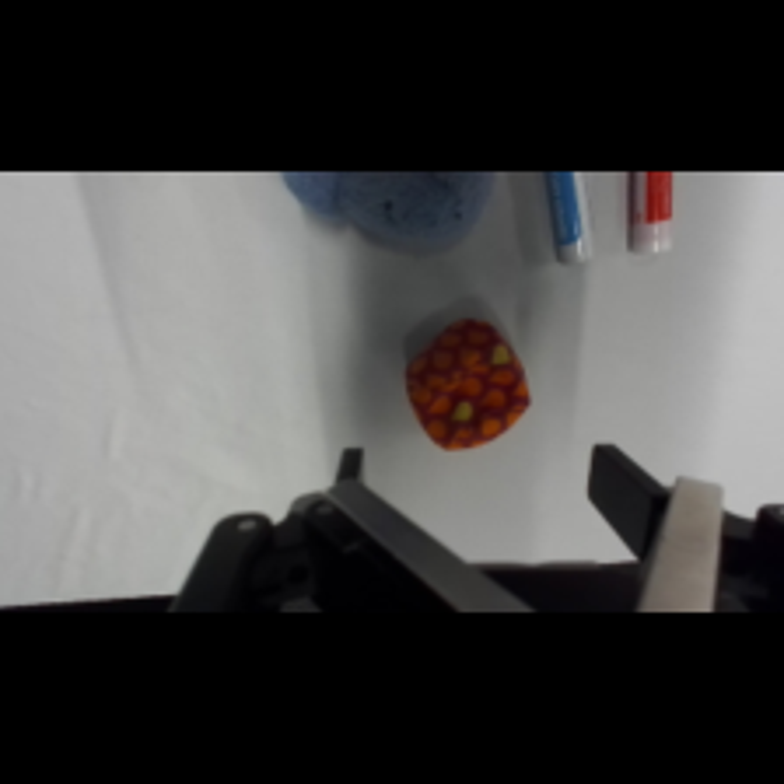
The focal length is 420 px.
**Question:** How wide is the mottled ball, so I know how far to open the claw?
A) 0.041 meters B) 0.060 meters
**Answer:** B

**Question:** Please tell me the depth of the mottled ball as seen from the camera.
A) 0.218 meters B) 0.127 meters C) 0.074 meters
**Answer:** A

